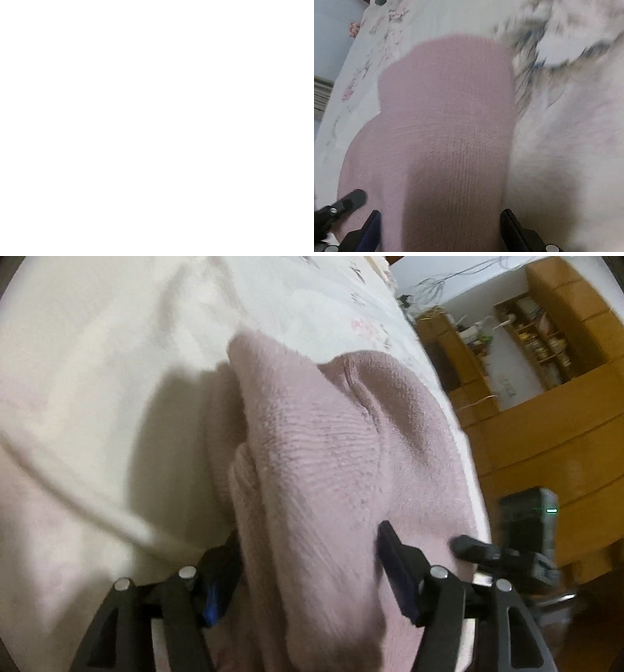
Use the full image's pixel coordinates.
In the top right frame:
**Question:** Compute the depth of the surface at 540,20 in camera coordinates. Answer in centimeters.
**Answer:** About 19.0 cm

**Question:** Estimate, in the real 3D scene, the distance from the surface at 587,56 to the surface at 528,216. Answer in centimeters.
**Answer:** About 14.2 cm

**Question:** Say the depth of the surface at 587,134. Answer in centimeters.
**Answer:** About 11.8 cm

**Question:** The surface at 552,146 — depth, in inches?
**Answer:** About 5.1 in

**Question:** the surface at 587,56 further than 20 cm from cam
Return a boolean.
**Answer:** False

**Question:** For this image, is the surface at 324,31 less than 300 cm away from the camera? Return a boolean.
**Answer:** True

